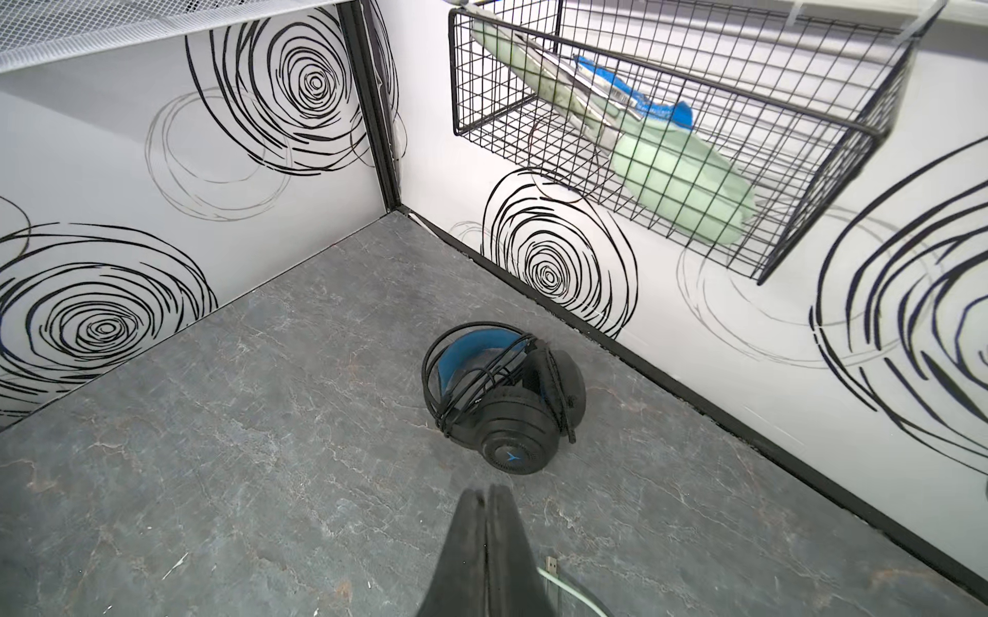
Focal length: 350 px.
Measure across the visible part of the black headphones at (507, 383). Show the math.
True size ≈ 16.4 cm
Opposite edges: (473, 449), (533, 334)
Size in the image = √((533 - 473)² + (449 - 334)²) = 130 px
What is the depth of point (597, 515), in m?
0.393
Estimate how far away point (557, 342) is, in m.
0.546
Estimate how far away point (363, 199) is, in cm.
78.1
